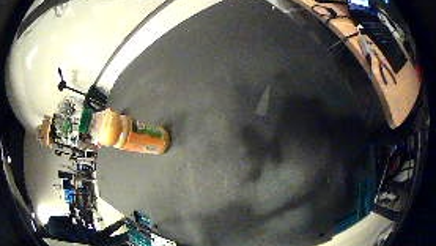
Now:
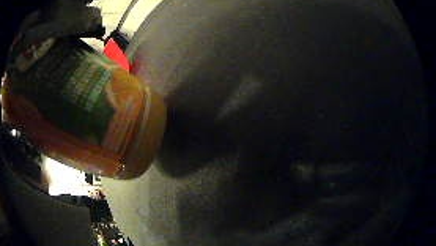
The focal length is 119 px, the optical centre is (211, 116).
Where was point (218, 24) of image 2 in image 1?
[156, 111]
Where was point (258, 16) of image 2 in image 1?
[165, 110]
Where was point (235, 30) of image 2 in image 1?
[160, 115]
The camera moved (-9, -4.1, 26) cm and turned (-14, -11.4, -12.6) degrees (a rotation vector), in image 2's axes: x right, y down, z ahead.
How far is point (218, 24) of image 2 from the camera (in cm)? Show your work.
In image 1: (156, 111)
Lens distortion: too large to triangulate
Estimated depth ≈ 10.0 cm
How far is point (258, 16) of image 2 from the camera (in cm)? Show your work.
In image 1: (165, 110)
Lens distortion: too large to triangulate
Estimated depth ≈ 7.5 cm
